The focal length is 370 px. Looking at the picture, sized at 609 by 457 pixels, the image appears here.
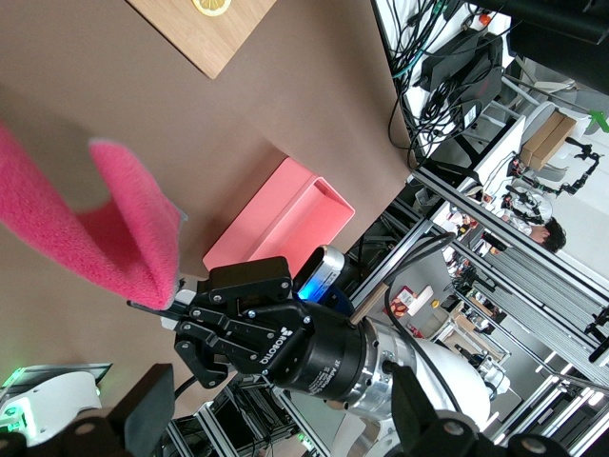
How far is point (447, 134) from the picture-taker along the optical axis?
1281mm

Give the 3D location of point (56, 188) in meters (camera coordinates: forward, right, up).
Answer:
(0.516, -0.354, 0.062)

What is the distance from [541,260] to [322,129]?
758 mm

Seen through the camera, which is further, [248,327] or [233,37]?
[233,37]

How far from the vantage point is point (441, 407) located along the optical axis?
1.166 ft

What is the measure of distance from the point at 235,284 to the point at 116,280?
9.7cm

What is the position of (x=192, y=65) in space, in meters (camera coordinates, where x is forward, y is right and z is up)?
(0.536, -0.168, 0.245)

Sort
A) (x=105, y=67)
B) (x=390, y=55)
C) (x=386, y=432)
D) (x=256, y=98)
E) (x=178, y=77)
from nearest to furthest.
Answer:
(x=386, y=432) < (x=105, y=67) < (x=178, y=77) < (x=256, y=98) < (x=390, y=55)

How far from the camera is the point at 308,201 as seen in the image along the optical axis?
957 mm

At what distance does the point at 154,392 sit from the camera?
131 mm

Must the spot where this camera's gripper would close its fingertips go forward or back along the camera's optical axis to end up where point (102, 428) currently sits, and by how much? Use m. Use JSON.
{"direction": "back", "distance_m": 0.061}

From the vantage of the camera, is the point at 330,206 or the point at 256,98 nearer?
the point at 256,98

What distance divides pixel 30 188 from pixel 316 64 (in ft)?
1.802

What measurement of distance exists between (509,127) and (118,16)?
6.582ft

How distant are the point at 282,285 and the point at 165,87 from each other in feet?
1.260

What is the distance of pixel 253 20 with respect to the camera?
1.791 feet

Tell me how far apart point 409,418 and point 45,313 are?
2.334ft

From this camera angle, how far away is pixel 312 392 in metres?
0.327

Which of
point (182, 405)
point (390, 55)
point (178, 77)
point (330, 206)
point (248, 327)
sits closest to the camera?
point (248, 327)

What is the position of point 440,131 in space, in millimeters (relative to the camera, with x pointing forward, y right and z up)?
(1221, 440, 335)

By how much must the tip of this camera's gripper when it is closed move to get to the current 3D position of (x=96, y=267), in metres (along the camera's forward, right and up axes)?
(0.133, -0.161, 0.034)

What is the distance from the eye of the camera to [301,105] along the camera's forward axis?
2.411 ft

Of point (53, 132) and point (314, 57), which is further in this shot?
point (314, 57)

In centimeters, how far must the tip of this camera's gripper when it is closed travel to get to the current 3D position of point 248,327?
15.1

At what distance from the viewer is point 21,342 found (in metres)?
0.638

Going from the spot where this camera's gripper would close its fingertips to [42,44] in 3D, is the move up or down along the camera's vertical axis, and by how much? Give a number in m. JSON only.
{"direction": "up", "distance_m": 0.272}

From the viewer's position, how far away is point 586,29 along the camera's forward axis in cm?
67.1
